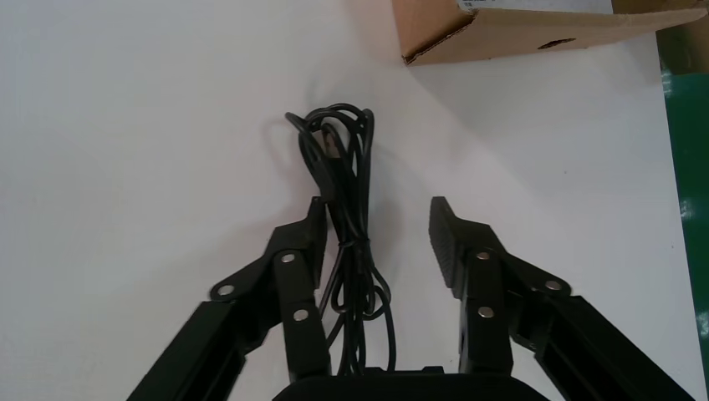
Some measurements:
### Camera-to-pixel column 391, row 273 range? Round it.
About 20 cm.

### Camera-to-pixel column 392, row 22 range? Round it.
About 19 cm.

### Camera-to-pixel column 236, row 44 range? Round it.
About 15 cm.

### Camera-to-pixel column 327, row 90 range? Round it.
About 17 cm.

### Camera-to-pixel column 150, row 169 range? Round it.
About 15 cm.

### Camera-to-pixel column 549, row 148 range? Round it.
About 24 cm.

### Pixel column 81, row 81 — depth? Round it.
About 13 cm.

